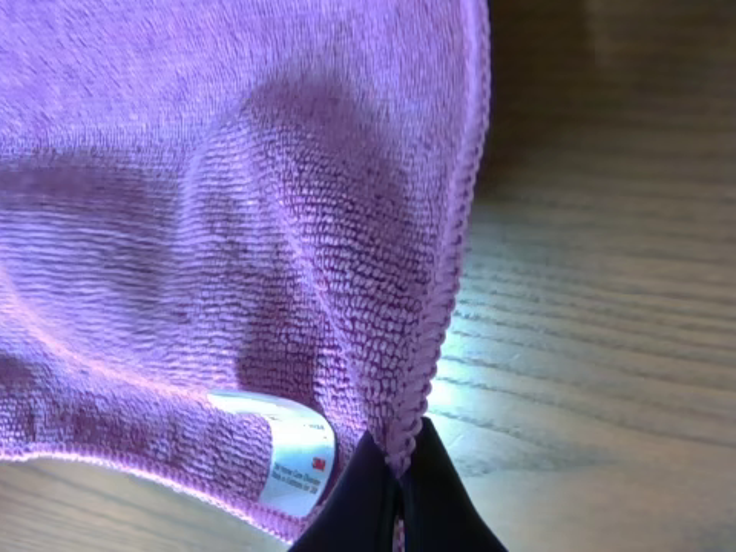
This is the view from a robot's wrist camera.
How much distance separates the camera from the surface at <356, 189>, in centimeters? 11.2
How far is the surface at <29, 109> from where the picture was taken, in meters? 0.149
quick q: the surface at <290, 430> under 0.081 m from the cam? no
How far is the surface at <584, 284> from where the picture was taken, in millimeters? 133
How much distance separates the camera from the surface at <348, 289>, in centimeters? 10.3
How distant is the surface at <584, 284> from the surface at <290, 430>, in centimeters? 8.9
